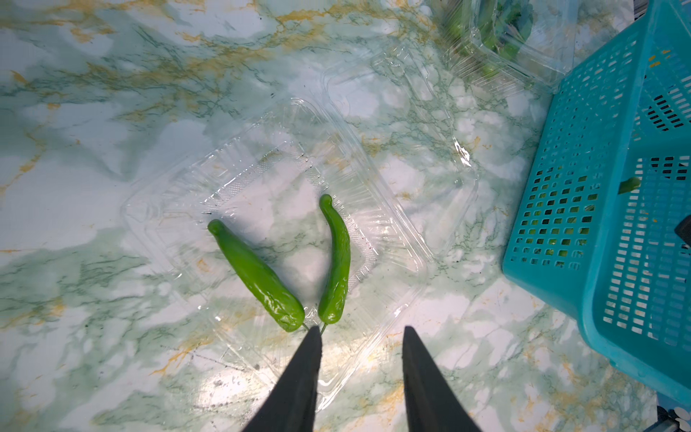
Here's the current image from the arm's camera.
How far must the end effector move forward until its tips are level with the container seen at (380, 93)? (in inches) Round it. about 8 in
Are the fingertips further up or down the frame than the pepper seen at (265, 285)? down
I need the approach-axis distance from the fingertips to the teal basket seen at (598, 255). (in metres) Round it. about 0.09 m
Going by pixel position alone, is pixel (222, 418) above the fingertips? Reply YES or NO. NO
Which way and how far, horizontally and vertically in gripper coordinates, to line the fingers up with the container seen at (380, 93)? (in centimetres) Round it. 2 cm right, then 7 cm up
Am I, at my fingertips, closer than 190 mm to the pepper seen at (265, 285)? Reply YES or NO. YES
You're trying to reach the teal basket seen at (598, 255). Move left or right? right
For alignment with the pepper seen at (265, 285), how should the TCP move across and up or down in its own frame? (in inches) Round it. 3 in left, then 2 in down
